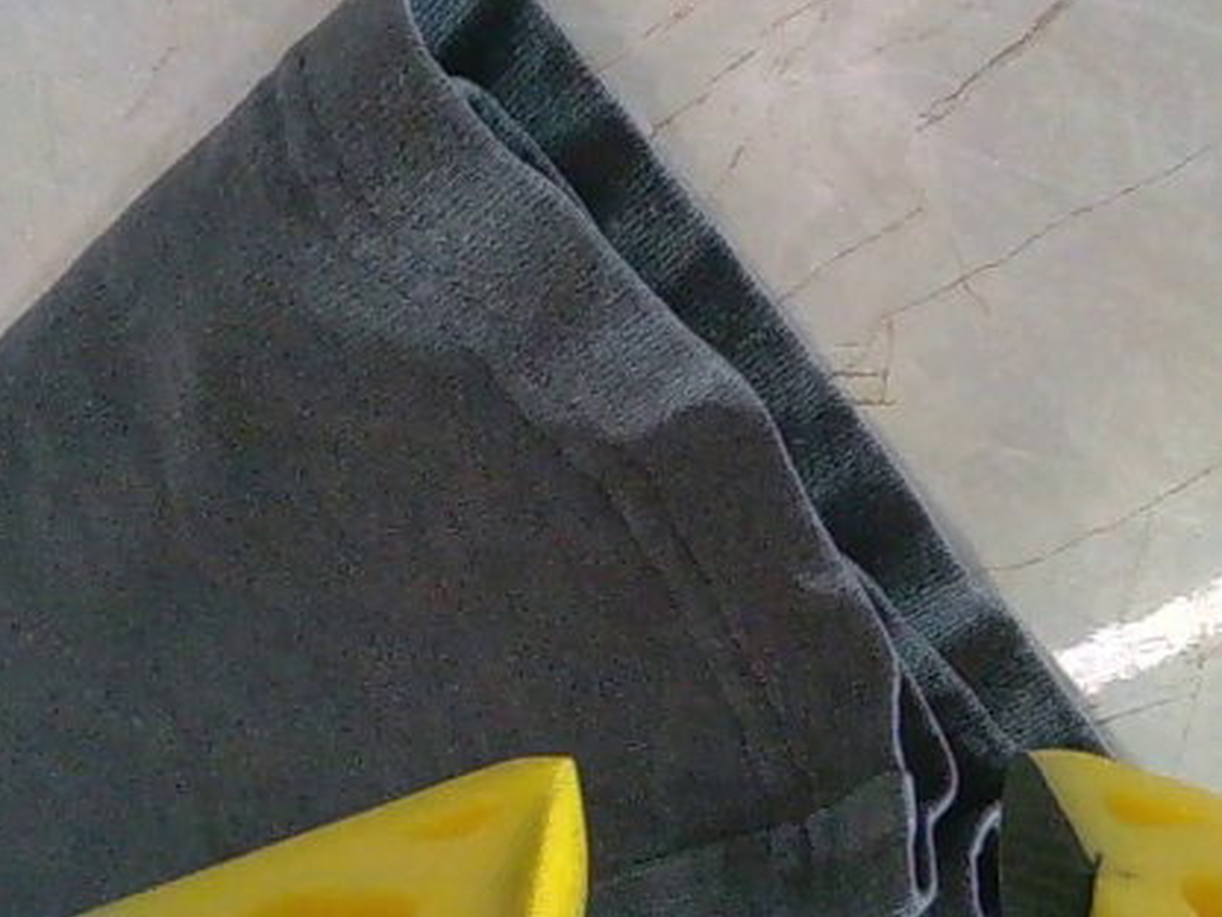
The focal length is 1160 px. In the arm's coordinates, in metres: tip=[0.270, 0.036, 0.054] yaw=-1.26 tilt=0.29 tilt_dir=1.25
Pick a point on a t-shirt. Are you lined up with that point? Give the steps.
T-shirt: pixel (351, 498)
Going straight down, the gripper lands at: (861, 625)
Offset right in the image ≈ -0.063 m
Offset up in the image ≈ 0.008 m
Image right, in the arm's axes = (cos(yaw), sin(yaw)) = (cos(-1.26), sin(-1.26)) = (0.306, -0.952)
Image up, in the arm's axes = (-sin(yaw), cos(yaw)) = (0.952, 0.306)
Move = offset right × image right + offset up × image up = -0.063 × (0.306, -0.952) + 0.008 × (0.952, 0.306) = (-0.012, 0.062) m
Target = tip + move = (0.270, 0.036) + (-0.012, 0.062) = (0.258, 0.098) m
Distance to move = √((-0.012)² + 0.062²) = 0.063 m
Lined up (within 0.02 m)? 0.063 ≥ 0.02, so no
